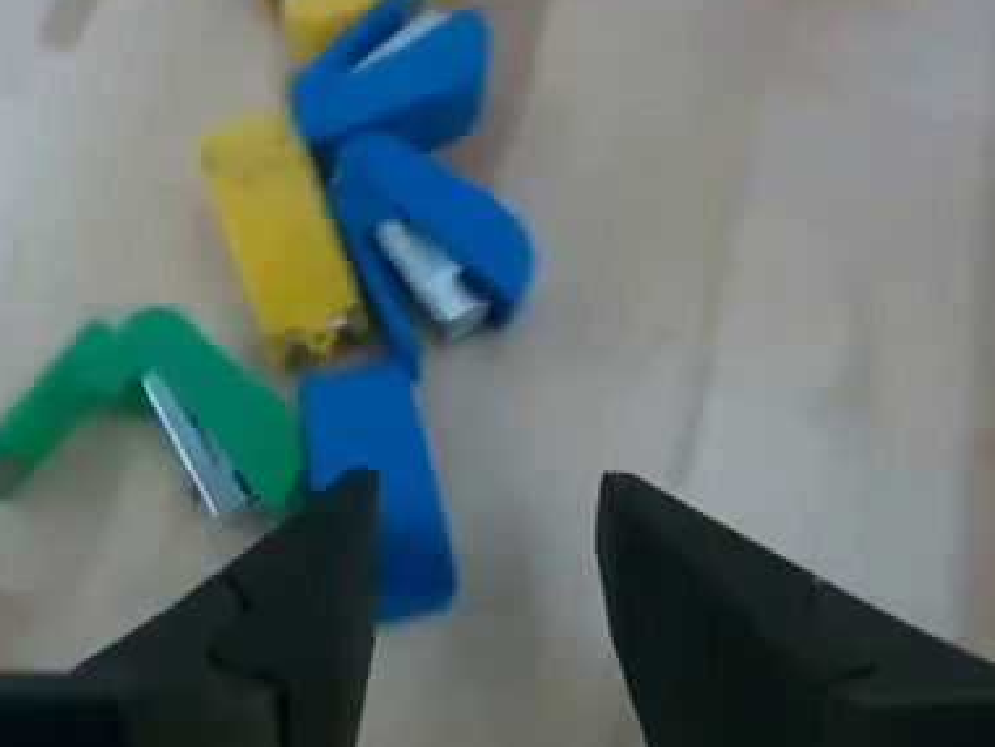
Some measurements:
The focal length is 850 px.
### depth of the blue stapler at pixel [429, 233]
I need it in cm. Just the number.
13.8

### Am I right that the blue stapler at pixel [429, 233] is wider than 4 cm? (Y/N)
N

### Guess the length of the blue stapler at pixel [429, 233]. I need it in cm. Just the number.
3.7

